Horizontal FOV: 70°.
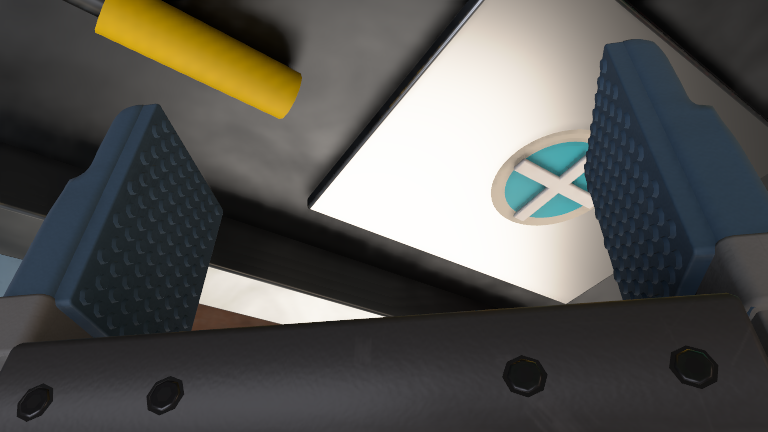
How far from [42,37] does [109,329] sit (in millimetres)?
158

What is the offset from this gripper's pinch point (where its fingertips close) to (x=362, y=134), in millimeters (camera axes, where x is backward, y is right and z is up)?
(-119, -10, 19)

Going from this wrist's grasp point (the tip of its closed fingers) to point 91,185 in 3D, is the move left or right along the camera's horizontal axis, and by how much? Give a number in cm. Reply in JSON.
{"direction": "left", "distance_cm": 5.6}

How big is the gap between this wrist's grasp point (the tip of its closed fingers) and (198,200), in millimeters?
48

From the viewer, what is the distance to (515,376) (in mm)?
61

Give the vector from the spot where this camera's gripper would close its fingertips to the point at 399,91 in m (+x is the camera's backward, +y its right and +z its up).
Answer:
(-0.102, 0.007, 0.034)

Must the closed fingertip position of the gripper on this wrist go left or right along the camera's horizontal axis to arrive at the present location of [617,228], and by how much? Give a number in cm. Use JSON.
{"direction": "right", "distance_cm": 4.7}

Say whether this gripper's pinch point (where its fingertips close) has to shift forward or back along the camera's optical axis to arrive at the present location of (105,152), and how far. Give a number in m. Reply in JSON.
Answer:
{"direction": "back", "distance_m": 0.018}

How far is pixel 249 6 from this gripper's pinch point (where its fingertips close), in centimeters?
10.6

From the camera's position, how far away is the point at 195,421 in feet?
0.212

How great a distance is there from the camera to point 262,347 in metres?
0.069

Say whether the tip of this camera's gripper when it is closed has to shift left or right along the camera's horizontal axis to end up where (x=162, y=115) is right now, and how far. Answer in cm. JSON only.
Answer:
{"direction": "left", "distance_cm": 5.0}

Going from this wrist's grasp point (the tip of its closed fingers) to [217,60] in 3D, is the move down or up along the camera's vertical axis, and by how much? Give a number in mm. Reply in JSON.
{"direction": "up", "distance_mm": 38}

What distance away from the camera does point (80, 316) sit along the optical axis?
0.092 m

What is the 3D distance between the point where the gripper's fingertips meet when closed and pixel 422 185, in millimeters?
143

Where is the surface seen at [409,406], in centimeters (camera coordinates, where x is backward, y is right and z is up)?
(-6.1, 0.3, -2.1)

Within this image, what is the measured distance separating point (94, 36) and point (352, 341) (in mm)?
192

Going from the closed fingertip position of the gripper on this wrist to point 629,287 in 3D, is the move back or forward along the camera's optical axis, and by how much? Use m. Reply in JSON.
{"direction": "back", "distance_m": 0.022}

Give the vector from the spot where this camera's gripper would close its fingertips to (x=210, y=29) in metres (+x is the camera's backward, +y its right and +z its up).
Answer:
(-0.068, -0.062, 0.049)

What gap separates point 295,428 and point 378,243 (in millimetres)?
254
